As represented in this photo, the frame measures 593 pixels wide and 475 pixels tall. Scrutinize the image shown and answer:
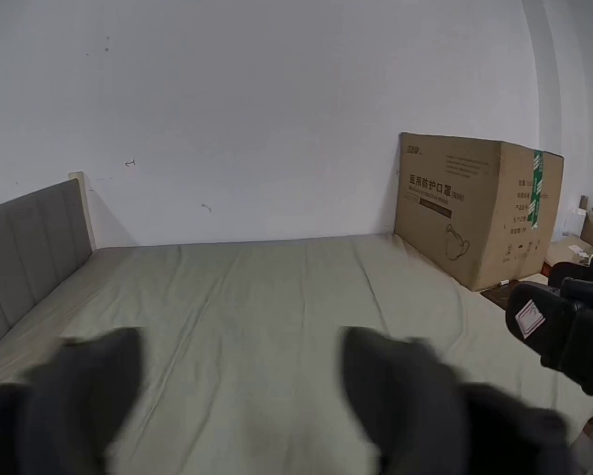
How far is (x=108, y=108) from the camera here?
85.5cm

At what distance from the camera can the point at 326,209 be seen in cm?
124.5

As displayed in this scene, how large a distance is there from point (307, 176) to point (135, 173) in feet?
2.50

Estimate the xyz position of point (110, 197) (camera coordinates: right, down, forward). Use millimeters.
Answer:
(-829, -171, 993)

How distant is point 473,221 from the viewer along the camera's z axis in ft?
2.69

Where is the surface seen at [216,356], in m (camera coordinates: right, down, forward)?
(-0.166, 0.269, 0.542)

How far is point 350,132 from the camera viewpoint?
44.89 inches

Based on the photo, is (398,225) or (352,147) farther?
(398,225)

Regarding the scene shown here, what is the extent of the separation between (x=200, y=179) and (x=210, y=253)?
31.7 centimetres

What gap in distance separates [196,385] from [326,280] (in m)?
0.54

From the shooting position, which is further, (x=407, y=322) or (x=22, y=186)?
(x=22, y=186)

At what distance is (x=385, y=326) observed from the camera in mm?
668

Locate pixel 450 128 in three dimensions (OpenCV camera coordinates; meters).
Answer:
(0.859, -0.555, 1.241)

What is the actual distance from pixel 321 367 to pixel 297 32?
1207mm

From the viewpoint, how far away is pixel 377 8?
0.94 m

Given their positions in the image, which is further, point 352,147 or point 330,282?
point 352,147

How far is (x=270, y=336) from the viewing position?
2.043ft

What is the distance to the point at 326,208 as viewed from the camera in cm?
124.3

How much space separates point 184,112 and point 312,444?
1150mm

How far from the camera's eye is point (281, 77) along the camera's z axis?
99.1cm

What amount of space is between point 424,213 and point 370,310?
58.3 cm
